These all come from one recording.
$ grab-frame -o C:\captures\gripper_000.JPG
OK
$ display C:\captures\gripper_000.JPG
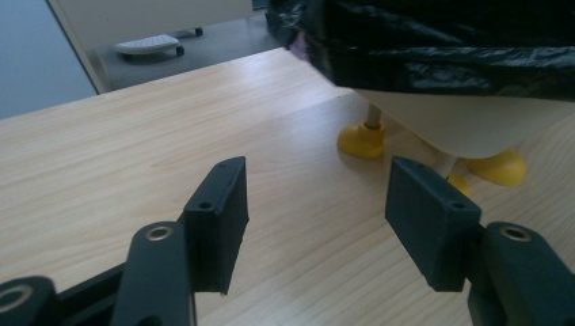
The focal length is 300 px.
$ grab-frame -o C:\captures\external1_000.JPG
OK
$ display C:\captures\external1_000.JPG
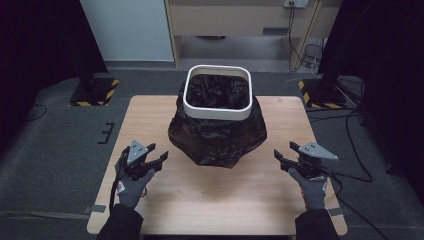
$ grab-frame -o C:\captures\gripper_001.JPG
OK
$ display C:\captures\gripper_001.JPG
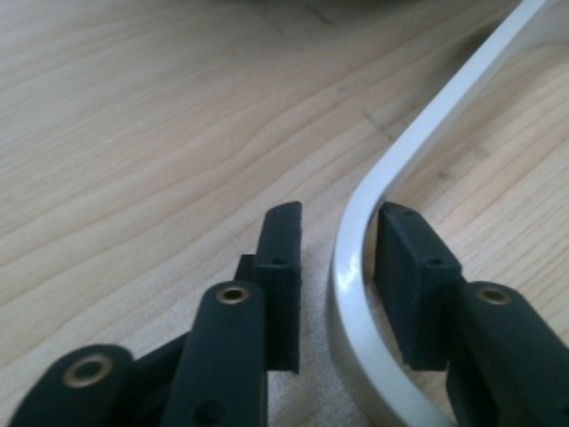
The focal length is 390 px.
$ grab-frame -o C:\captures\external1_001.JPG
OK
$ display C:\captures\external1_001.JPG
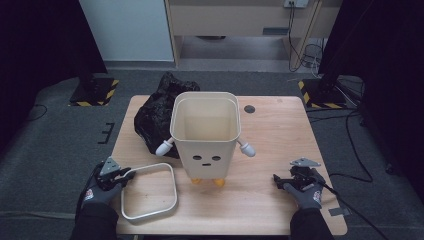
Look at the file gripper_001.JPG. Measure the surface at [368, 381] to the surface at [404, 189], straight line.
7.6 centimeters
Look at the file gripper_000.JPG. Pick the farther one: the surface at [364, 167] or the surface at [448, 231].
The surface at [364, 167]
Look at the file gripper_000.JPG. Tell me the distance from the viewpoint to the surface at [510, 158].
25.8 centimeters
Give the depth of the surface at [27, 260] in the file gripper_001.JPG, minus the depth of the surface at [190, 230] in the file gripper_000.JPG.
5.4 centimeters
